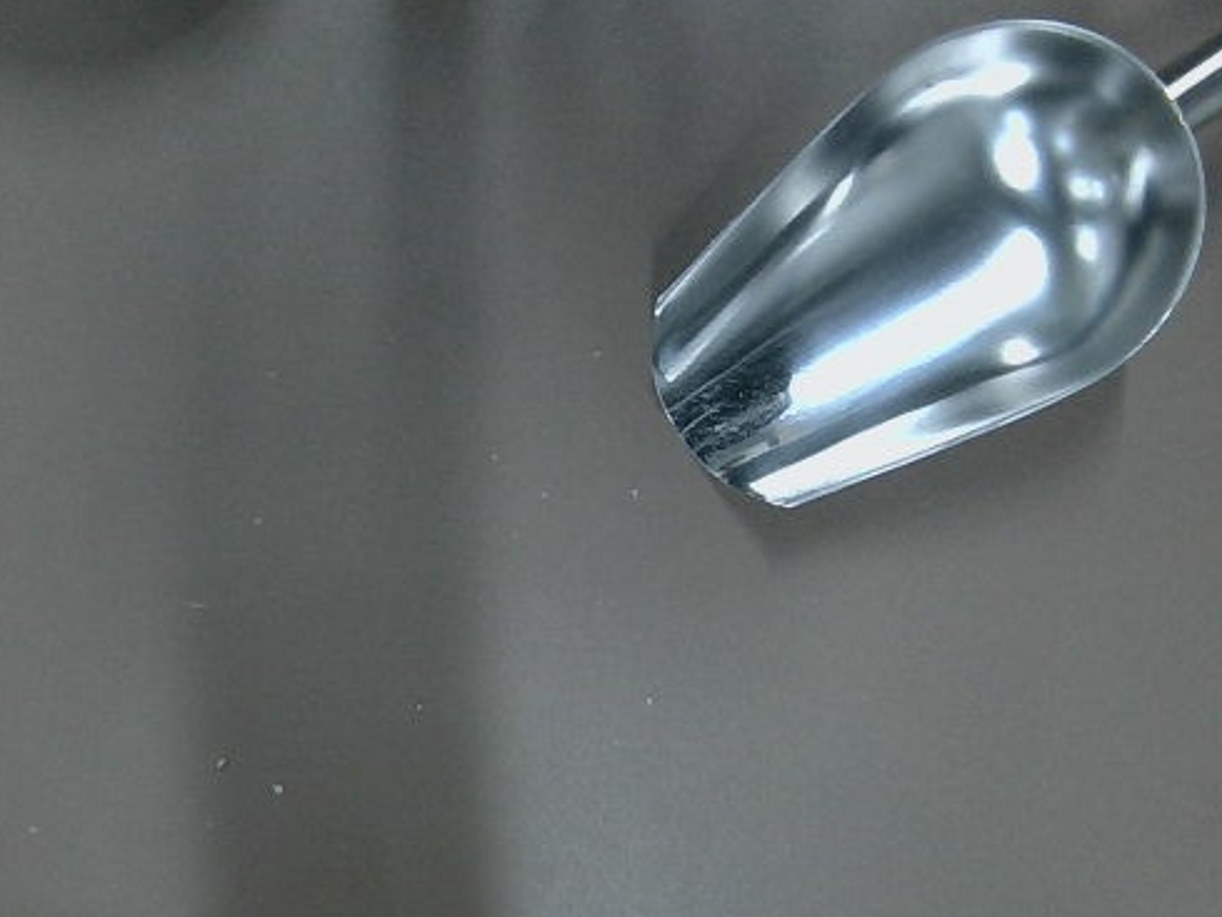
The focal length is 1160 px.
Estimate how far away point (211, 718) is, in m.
0.361
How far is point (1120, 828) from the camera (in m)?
0.352
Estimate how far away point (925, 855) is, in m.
0.355
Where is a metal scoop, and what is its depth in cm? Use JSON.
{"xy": [980, 238], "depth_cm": 31.3}
